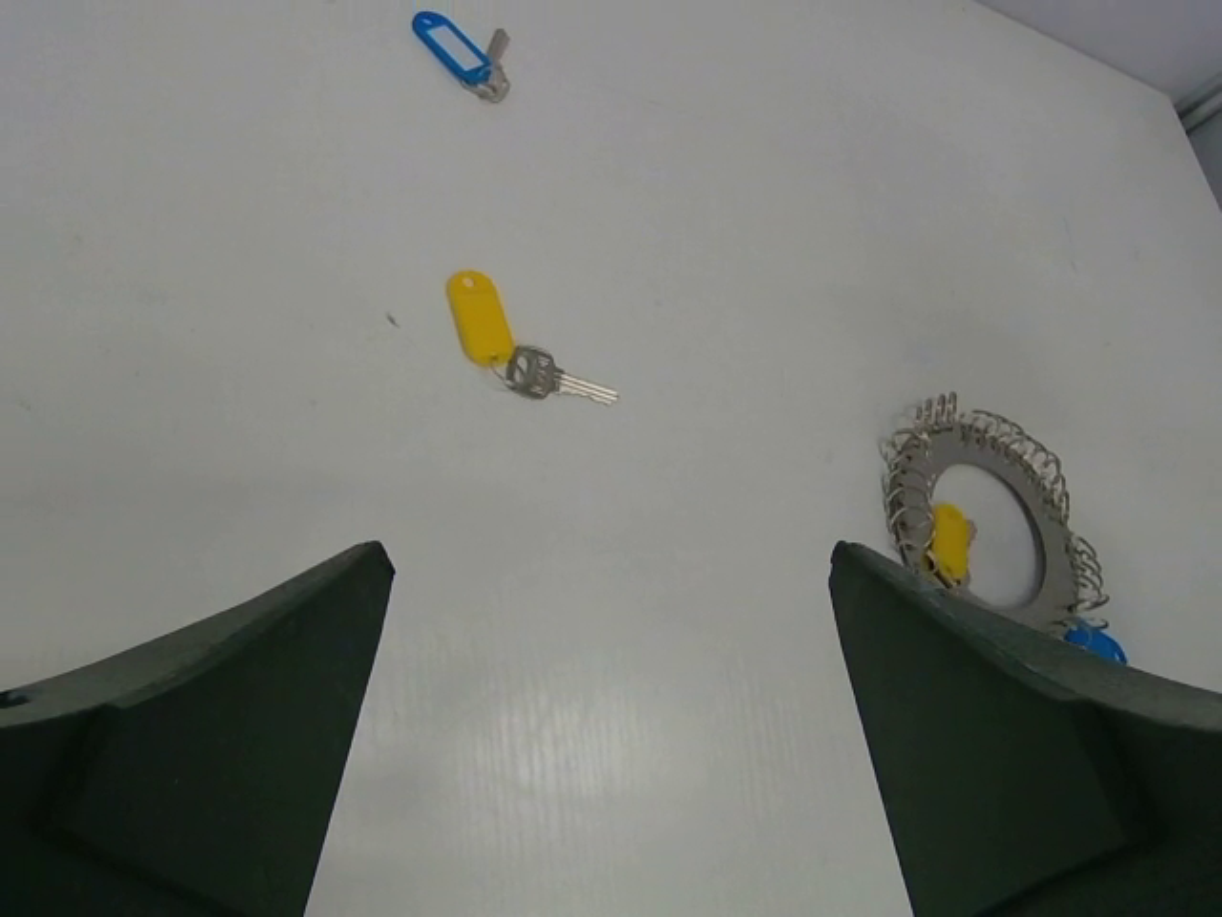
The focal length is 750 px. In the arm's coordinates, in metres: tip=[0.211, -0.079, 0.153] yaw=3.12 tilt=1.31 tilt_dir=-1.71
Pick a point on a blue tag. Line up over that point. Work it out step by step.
Blue tag: pixel (440, 33)
Where the gripper would land: (447, 661)
Error right in the picture ≈ -0.034 m
Error up in the picture ≈ 0.308 m
Picture right, in the arm's axes = (cos(yaw), sin(yaw)) = (cos(3.12), sin(3.12)) = (-1.000, 0.022)
Picture up, in the arm's axes = (-sin(yaw), cos(yaw)) = (-0.022, -1.000)
Move = error right × picture right + error up × picture up = -0.034 × (-1.000, 0.022) + 0.308 × (-0.022, -1.000) = (0.027, -0.309) m
New position = tip + move = (0.211, -0.079) + (0.027, -0.309) = (0.238, -0.388) m
Length of the move = √(0.027² + (-0.309)²) = 0.310 m
Lined up already (within 0.02 m)? 0.310 ≥ 0.02, so no
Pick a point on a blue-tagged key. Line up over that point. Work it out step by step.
Blue-tagged key: pixel (478, 67)
Where the gripper would land: (447, 661)
Error right in the picture ≈ -0.013 m, after correcting for the viewing angle (in raw pixels, the point is right of the landing spot)
Error up in the picture ≈ 0.293 m
Picture right, in the arm's axes = (cos(yaw), sin(yaw)) = (cos(3.12), sin(3.12)) = (-1.000, 0.022)
Picture up, in the arm's axes = (-sin(yaw), cos(yaw)) = (-0.022, -1.000)
Move = error right × picture right + error up × picture up = -0.013 × (-1.000, 0.022) + 0.293 × (-0.022, -1.000) = (0.007, -0.293) m
New position = tip + move = (0.211, -0.079) + (0.007, -0.293) = (0.218, -0.372) m
Length of the move = √(0.007² + (-0.293)²) = 0.293 m
Lined up already (within 0.02 m)? 0.293 ≥ 0.02, so no
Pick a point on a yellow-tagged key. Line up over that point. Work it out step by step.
Yellow-tagged key: pixel (485, 335)
Where the gripper would land: (447, 661)
Error right in the picture ≈ 0.003 m
Error up in the picture ≈ 0.139 m
Picture right, in the arm's axes = (cos(yaw), sin(yaw)) = (cos(3.12), sin(3.12)) = (-1.000, 0.022)
Picture up, in the arm's axes = (-sin(yaw), cos(yaw)) = (-0.022, -1.000)
Move = error right × picture right + error up × picture up = 0.003 × (-1.000, 0.022) + 0.139 × (-0.022, -1.000) = (-0.006, -0.139) m
New position = tip + move = (0.211, -0.079) + (-0.006, -0.139) = (0.205, -0.218) m
Length of the move = √((-0.006)² + (-0.139)²) = 0.139 m
Lined up already (within 0.02 m)? 0.139 ≥ 0.02, so no
